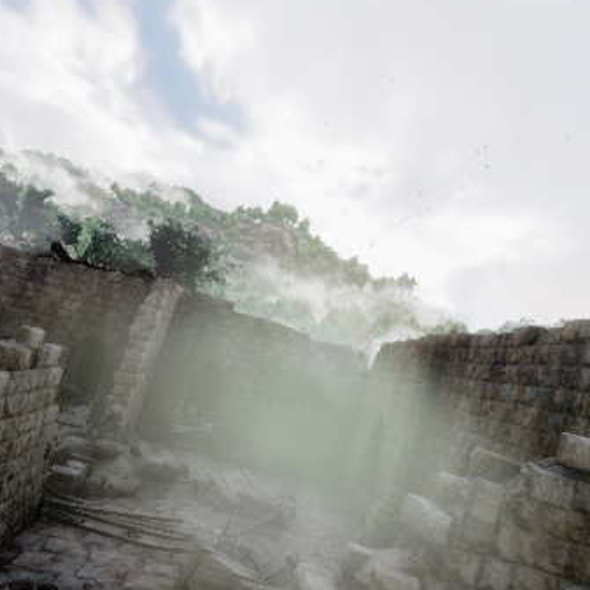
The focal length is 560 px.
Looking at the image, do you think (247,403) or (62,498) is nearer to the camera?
(62,498)

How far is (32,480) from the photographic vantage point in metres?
11.7

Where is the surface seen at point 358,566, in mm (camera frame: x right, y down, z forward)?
(802, 3386, 6696)

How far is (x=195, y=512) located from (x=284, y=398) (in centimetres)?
987

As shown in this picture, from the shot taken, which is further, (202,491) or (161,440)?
(161,440)

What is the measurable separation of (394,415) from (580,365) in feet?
33.6

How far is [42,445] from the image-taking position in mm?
11810

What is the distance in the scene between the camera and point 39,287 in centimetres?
2540

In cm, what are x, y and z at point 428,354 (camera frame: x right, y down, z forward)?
(402, 184, 1633)

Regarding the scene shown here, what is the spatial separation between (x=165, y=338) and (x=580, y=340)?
18529 millimetres

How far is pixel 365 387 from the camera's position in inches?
969

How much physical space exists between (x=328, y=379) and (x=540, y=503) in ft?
64.5

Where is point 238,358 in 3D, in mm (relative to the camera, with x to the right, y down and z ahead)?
(-2440, 3008, 25754)

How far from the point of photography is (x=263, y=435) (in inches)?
1006

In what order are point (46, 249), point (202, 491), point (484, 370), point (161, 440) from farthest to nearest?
point (46, 249), point (161, 440), point (202, 491), point (484, 370)

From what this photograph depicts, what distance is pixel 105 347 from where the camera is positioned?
83.0 ft

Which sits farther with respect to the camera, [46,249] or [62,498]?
[46,249]

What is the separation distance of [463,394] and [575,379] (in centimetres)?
474

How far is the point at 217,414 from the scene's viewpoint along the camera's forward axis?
84.1 ft

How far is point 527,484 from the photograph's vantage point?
6.54 m

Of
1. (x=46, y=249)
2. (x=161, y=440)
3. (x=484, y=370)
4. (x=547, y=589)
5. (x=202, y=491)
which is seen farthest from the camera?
(x=46, y=249)

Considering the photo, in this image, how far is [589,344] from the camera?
9283 millimetres

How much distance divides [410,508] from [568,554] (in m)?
1.97
